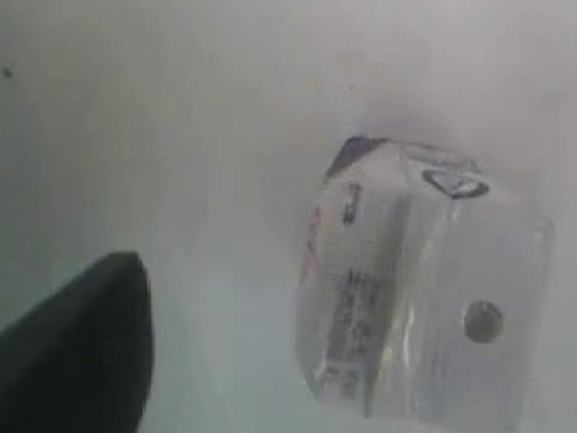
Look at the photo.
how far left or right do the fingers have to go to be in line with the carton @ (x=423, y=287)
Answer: 0.3 inches to the right
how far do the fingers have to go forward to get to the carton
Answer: 1.1 inches
